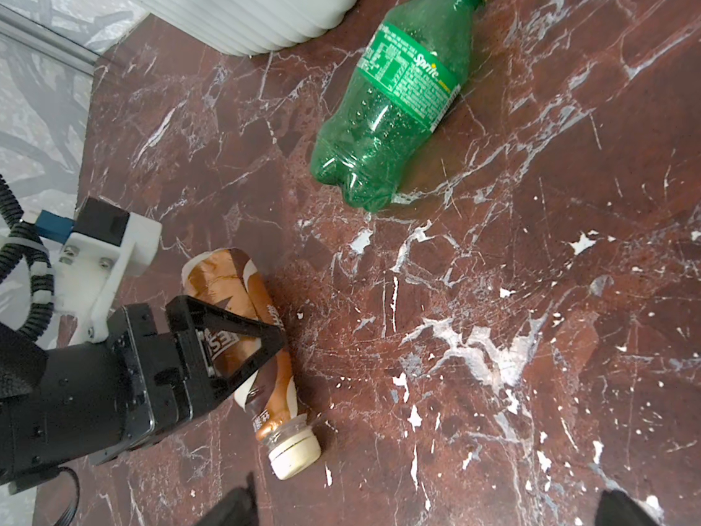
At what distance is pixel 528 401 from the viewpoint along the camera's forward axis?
8.51 inches

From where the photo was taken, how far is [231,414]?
0.38 m

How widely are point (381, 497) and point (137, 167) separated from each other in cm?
49.7

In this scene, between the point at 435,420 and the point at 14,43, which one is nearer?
the point at 435,420

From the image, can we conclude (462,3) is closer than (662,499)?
No

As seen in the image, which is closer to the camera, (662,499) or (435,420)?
(662,499)

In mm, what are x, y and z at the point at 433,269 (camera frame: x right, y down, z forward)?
(56, 5, 270)

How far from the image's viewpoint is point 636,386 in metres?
0.18

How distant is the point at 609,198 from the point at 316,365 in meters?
0.23

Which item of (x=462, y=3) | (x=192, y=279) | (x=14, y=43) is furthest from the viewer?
(x=14, y=43)

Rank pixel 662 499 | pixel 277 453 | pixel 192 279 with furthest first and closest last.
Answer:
pixel 192 279 → pixel 277 453 → pixel 662 499

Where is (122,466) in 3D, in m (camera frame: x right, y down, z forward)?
(-0.235, 0.203, 0.488)

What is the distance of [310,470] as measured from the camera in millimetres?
312

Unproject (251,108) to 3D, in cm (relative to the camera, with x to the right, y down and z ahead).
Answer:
(-9.3, -14.2, 43.9)

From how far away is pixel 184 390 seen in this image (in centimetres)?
24.6

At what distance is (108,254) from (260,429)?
141 mm

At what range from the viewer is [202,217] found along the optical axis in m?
0.47

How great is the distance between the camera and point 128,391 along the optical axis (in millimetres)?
250

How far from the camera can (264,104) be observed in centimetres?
42.6

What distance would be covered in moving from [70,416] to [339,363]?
15.1cm

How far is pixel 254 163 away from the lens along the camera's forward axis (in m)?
0.42

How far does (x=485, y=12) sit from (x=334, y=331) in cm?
23.5

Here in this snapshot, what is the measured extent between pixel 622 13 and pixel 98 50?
807 mm
